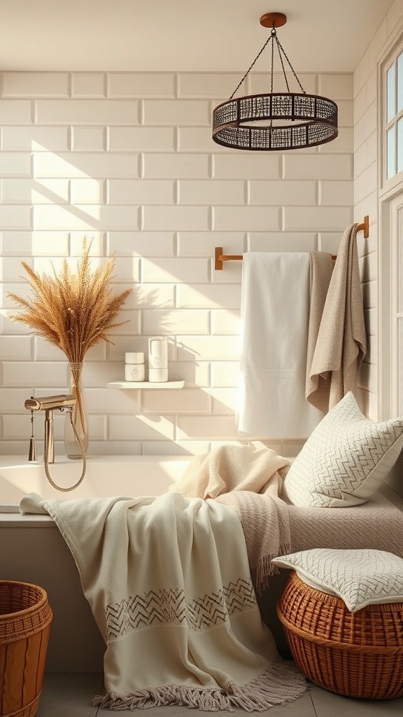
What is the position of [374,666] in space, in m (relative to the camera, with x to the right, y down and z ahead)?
(0.50, 0.90, 2.11)

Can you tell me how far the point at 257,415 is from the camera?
3535mm

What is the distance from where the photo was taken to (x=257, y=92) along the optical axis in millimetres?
3594

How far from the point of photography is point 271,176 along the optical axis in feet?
11.8

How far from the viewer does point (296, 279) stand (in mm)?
3545

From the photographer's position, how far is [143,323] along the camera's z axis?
3641 mm

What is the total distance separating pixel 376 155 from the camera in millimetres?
3172

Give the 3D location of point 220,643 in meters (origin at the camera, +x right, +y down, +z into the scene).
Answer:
(0.06, 0.93, 2.36)

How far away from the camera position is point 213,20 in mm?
2990

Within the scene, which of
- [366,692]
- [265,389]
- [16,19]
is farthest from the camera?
[265,389]

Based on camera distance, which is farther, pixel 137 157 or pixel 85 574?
pixel 137 157

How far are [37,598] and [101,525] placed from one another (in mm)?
292

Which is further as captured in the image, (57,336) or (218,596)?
(57,336)

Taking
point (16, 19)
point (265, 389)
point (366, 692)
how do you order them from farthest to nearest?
point (265, 389) → point (16, 19) → point (366, 692)

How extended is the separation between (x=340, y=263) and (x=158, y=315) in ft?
3.06

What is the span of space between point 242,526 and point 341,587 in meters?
0.43

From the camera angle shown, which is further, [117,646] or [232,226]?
[232,226]

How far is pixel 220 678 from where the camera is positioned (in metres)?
2.27

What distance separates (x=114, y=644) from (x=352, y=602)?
29.4 inches

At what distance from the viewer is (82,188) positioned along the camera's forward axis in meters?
3.60

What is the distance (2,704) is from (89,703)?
315mm

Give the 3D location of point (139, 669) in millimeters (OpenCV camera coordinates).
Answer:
(-194, 974, 2270)

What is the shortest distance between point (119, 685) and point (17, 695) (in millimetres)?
328
